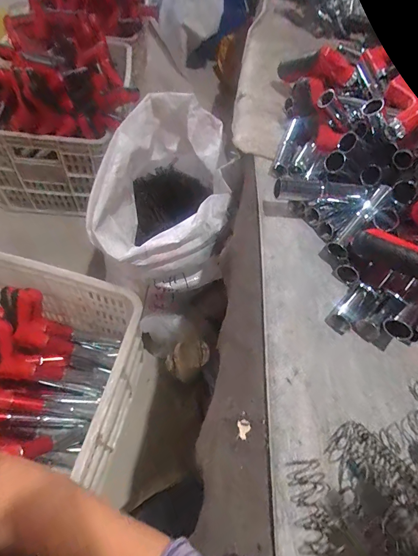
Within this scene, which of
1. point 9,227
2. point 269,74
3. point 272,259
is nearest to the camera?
point 272,259

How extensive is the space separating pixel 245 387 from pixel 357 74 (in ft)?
1.806

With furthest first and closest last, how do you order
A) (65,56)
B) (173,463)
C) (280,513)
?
(65,56) > (173,463) > (280,513)

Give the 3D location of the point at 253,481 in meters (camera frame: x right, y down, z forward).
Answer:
(0.041, 0.187, 0.295)

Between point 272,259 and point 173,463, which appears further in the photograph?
point 173,463

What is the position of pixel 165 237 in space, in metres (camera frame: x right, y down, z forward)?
(-0.082, -0.076, 0.600)

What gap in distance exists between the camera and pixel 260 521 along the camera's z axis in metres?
0.279

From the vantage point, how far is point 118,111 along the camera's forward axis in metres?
0.931

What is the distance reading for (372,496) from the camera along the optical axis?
0.298m

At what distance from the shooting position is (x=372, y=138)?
50.0 centimetres

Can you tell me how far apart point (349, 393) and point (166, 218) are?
2.254ft

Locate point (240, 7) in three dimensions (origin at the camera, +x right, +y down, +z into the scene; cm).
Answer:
(14.8, -126.9, 150.8)

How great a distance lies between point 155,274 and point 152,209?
12.63 inches

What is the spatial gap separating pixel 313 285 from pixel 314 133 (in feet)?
0.872

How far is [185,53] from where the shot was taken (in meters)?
1.527

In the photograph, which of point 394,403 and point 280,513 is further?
point 394,403

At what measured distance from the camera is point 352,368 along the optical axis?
36.5 centimetres

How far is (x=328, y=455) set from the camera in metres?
0.313

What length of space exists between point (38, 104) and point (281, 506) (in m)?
1.006

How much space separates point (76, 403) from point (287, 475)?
23.01 inches

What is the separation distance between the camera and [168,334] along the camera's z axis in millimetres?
799

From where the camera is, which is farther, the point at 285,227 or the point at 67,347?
the point at 67,347

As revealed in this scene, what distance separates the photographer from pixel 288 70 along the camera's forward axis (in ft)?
1.880
